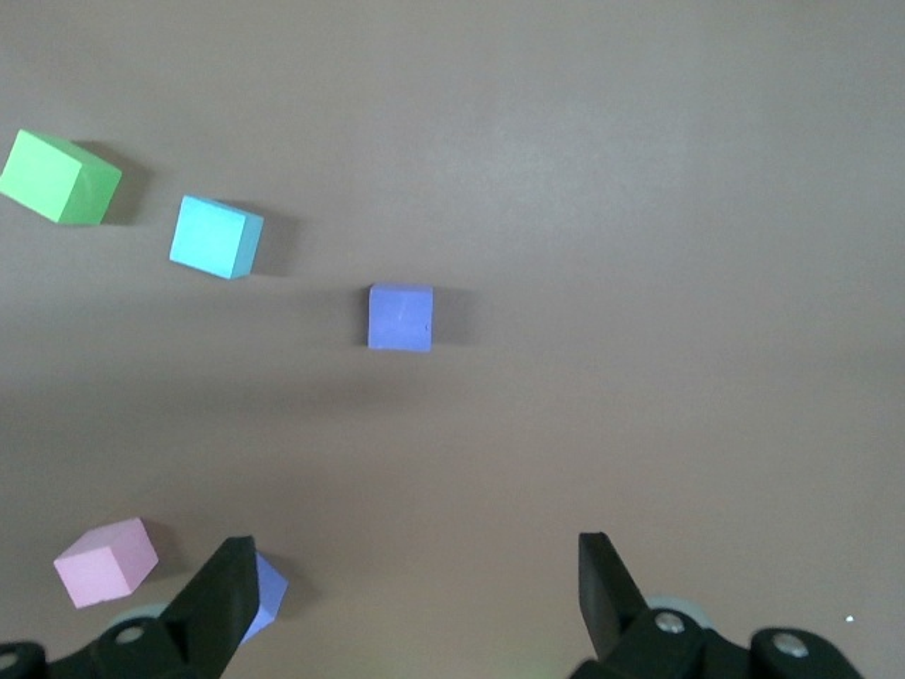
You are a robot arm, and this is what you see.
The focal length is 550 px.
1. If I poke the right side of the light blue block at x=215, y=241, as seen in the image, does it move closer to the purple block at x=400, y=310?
No
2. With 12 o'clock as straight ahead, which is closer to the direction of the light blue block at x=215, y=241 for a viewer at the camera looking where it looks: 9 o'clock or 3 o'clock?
9 o'clock
